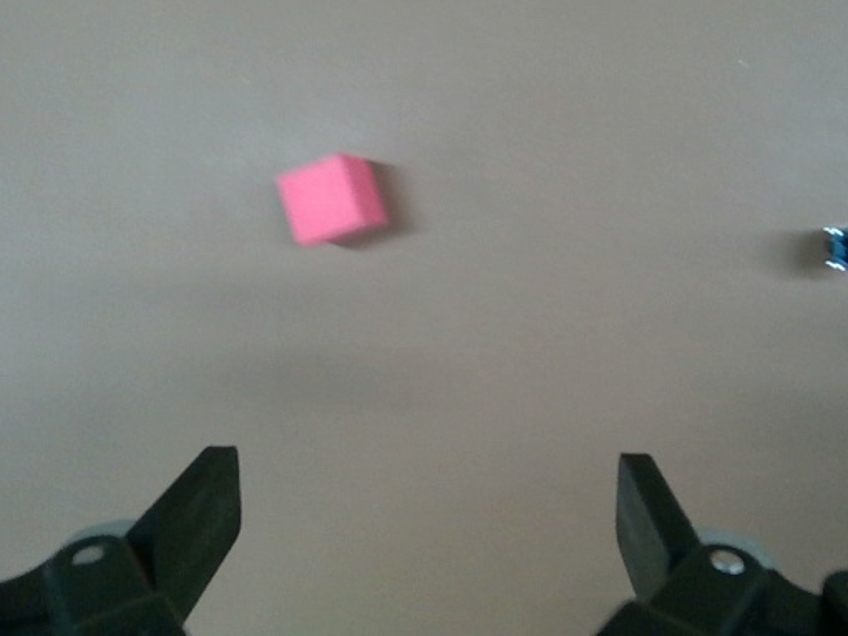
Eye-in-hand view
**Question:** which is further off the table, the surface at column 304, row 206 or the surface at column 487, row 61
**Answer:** surface at column 304, row 206

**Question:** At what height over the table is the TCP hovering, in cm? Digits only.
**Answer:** 38.8

